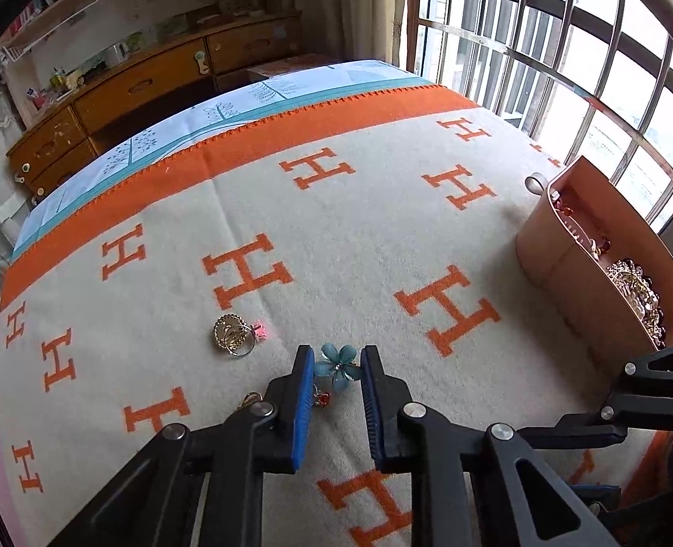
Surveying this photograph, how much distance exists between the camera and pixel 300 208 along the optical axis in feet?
0.642

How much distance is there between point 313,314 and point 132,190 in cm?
22.9

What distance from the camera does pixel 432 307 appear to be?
152 mm

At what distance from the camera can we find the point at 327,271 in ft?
0.545

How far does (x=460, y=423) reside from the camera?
0.117 metres

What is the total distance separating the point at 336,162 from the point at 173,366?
0.190 meters

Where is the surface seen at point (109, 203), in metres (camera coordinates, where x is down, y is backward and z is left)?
(-0.073, -0.219, 0.228)

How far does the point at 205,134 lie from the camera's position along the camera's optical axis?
272mm

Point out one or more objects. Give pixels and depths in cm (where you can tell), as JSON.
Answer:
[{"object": "small red-stone ring", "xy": [322, 398]}, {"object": "soft H-patterned blanket", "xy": [358, 227], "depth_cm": 18.4}, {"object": "pink organiser box", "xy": [555, 265], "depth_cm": 13.6}]

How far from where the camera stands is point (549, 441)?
8.7cm

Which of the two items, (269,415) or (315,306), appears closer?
(269,415)

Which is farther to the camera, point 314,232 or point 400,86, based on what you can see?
point 400,86

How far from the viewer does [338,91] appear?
0.317 m

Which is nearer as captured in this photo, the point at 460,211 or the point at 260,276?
the point at 260,276

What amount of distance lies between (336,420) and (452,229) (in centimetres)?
13.9

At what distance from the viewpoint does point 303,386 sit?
3.62 inches

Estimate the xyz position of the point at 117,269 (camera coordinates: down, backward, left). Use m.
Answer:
(-0.005, -0.174, 0.168)

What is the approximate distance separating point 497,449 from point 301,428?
57 millimetres
